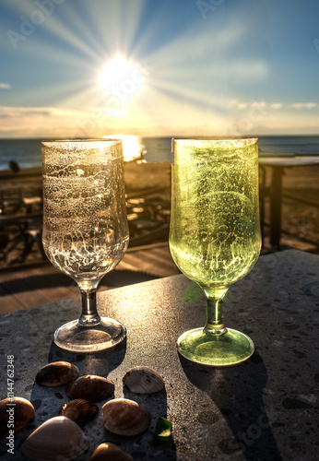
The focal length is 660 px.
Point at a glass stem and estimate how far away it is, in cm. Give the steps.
Position in the image: (88, 308)
Edges: (88, 289), (89, 325)
Span in the image = sqrt((89 - 88)**2 + (325 - 289)**2) = 36 px
Actual span ~ 3.1 cm
Distance from the camera = focal length * actual span / span in the image = 660 * 3.1 / 36 = 56.8 cm
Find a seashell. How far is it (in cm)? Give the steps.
Position in the image: (125, 417)
Edges: (102, 411), (149, 422)
Span in the image = sqrt((149 - 102)**2 + (422 - 411)**2) = 48 px
Actual span ~ 3.1 cm
Distance from the camera = focal length * actual span / span in the image = 660 * 3.1 / 48 = 42.6 cm
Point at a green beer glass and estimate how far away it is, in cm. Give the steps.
Position in the image: (214, 235)
Edges: (214, 139), (216, 364)
Span in the image = sqrt((216 - 214)**2 + (364 - 139)**2) = 225 px
Actual span ~ 17.3 cm
Distance from the camera = focal length * actual span / span in the image = 660 * 17.3 / 225 = 50.7 cm
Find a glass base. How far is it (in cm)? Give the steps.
Position in the image: (215, 347)
Edges: (177, 346), (254, 348)
Span in the image = sqrt((254 - 177)**2 + (348 - 346)**2) = 77 px
Actual span ~ 6.1 cm
Distance from the camera = focal length * actual span / span in the image = 660 * 6.1 / 77 = 52.3 cm
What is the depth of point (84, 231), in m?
0.53
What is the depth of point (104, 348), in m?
0.53
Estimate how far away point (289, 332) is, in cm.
55.4
